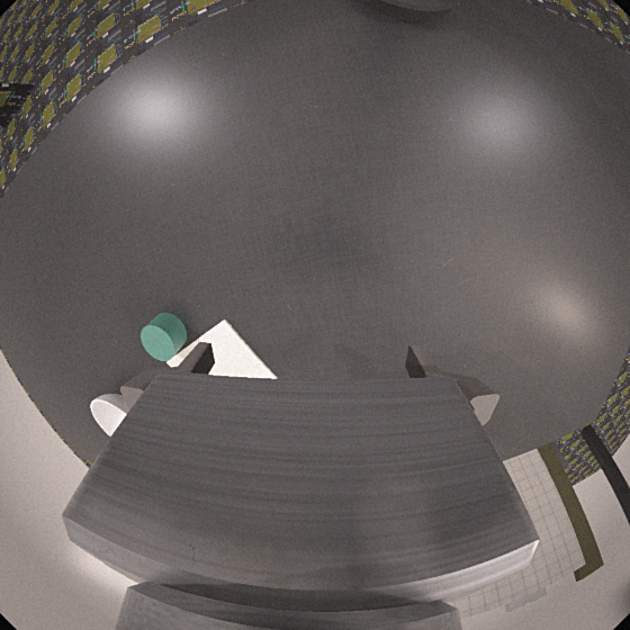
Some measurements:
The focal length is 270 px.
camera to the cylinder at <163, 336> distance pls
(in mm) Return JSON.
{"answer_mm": 208}
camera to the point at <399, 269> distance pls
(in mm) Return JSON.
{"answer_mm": 194}
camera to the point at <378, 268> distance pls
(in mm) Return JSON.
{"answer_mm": 195}
